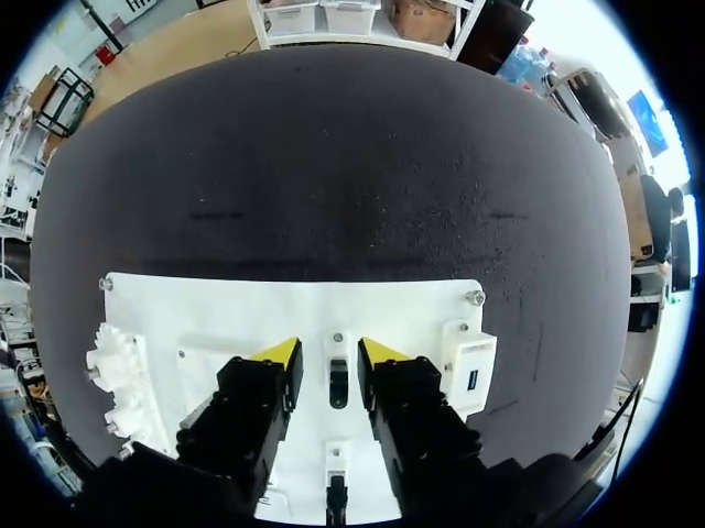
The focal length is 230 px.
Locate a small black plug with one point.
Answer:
(338,384)

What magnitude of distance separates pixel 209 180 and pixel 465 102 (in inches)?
8.58

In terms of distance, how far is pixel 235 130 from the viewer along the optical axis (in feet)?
0.462

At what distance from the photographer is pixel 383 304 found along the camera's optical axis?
126 millimetres

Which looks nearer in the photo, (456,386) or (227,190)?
(456,386)

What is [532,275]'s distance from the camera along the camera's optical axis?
138 mm

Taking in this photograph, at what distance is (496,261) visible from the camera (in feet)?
0.453

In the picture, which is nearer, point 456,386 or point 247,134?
point 456,386

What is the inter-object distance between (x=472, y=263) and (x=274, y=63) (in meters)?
0.230

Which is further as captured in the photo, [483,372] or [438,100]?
[438,100]

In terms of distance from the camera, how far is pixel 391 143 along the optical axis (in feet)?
0.469

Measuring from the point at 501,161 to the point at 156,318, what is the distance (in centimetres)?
28.8

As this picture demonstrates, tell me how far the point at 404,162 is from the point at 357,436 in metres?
0.184

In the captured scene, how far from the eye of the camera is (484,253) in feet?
0.454

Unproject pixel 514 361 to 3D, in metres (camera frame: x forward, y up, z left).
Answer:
(0.132, -0.083, -0.139)

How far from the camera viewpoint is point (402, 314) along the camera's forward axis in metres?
0.126

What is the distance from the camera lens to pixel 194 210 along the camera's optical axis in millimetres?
135

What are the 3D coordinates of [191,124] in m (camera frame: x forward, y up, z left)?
(0.141, 0.110, 0.123)
